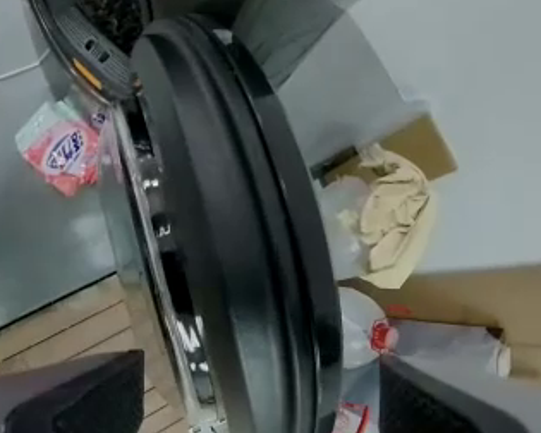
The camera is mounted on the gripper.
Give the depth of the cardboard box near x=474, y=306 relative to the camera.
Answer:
77.1 centimeters.
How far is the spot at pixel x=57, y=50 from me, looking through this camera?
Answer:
43.3 centimeters.
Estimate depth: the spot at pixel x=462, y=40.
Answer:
54.3 centimeters.
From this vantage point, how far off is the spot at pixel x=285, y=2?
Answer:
24.4 centimeters.
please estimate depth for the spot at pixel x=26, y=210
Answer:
56.9 centimeters.
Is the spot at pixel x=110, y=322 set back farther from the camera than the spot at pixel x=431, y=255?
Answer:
No.
